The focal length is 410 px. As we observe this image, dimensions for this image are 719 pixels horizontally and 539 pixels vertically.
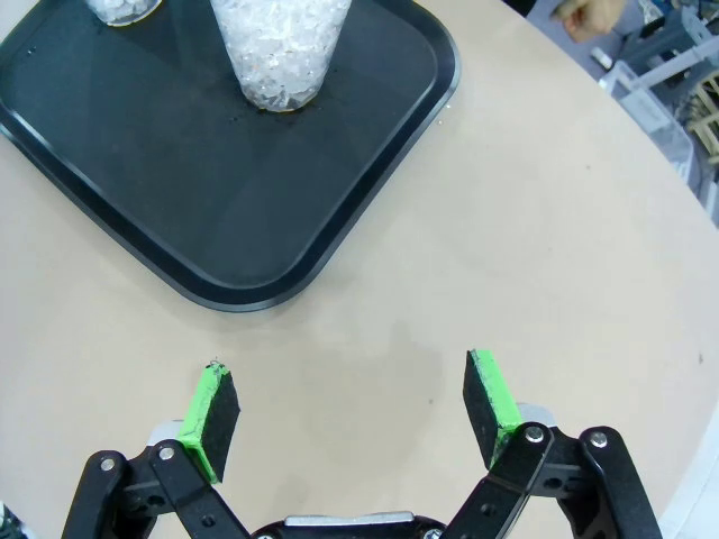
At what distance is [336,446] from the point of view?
25.1 centimetres

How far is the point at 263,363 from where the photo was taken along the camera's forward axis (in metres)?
0.247

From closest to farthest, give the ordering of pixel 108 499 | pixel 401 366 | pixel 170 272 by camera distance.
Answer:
pixel 108 499 < pixel 170 272 < pixel 401 366

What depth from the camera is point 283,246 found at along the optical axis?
252 millimetres

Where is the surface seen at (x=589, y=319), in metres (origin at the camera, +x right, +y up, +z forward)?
(0.183, -0.032, 0.289)

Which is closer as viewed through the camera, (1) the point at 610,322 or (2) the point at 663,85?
(1) the point at 610,322

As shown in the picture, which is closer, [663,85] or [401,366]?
[401,366]

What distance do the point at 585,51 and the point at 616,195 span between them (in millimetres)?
1665

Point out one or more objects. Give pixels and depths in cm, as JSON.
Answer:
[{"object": "taller cup", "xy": [280, 51], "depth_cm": 18.1}]

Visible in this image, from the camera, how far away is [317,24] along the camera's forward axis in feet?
0.548

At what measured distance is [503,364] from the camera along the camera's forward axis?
0.898 ft

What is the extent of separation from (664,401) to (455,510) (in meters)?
0.233

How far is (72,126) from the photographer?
0.230 meters

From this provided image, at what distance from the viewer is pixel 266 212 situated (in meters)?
0.252

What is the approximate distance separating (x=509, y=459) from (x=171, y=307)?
22.1 cm

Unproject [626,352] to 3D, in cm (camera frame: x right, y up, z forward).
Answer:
(22.9, -6.3, 29.5)

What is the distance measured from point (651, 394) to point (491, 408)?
312 mm

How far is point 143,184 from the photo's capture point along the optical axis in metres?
0.239
